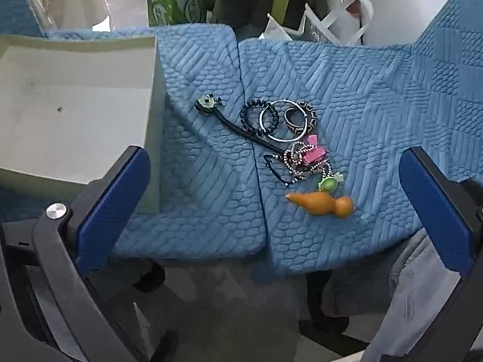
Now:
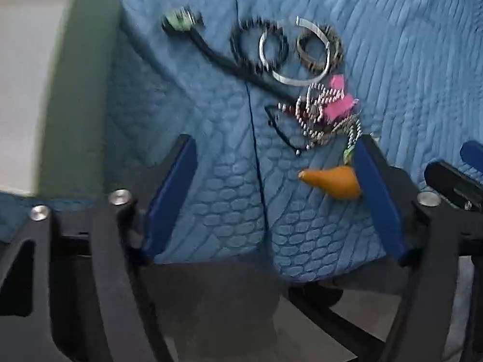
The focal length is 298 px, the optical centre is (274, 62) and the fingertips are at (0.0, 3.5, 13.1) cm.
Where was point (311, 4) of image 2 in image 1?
[295, 87]
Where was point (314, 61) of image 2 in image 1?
[296, 126]
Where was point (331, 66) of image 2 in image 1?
[308, 129]
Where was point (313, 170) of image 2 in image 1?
[297, 194]
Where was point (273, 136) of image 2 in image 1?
[270, 174]
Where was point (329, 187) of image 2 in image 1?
[307, 204]
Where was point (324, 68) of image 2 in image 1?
[303, 131]
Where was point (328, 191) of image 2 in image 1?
[307, 208]
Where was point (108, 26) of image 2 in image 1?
[162, 106]
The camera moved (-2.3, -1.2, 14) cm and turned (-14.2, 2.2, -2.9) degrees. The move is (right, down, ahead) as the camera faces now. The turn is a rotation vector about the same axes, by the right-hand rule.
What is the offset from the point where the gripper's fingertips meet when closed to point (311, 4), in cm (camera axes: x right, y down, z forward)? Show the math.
In image 1: (295, 87)
Lens distortion: small
With the camera's turn undone = (295, 87) rotated by (14.2, -2.2, 2.9) degrees = (284, 13)
Shift in x = 284 - 311 = -27 px
Pixels from centre = 284 - 274 = 10 px
Depth = (focal length * move right - pixels from centre * move ahead) / shift = (298 * (-2.3) - 10 * 14) / (-27) = (-685.4 - 140) / (-27) = -825.4 / (-27) = 30.6 cm
Right of the camera: about 3.9 cm
Down from the camera: about -6.2 cm
From the fingertips = (right, down, depth) - fingertips = (3.9, -6.2, 30.6) - (0.0, 3.5, 13.1) = (3.9, -9.7, 17.5) cm
Between the fingers? no
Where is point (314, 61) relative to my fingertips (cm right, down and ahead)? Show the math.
In image 1: (296, 126)
Lens distortion: small
With the camera's turn undone = (296, 126) rotated by (14.2, -2.2, 2.9) degrees = (283, 52)
Shift in x = 283 - 314 = -31 px
Pixels from centre = 283 - 274 = 9 px
Depth = (focal length * move right - pixels from centre * move ahead) / shift = (298 * (-2.3) - 9 * 14) / (-31) = (-685.4 - 126) / (-31) = -811.4 / (-31) = 26.2 cm
Right of the camera = (x - centre x) * depth / focal length = (314 - 274) * 26.2 / 298 = 3.5 cm
Down from the camera = (y - centre y) * depth / focal length = (61 - 62) * 26.2 / 298 = -0.1 cm
From the fingertips = (right, down, depth) - fingertips = (3.5, -0.1, 26.2) - (0.0, 3.5, 13.1) = (3.5, -3.6, 13.1) cm
Between the fingers? no
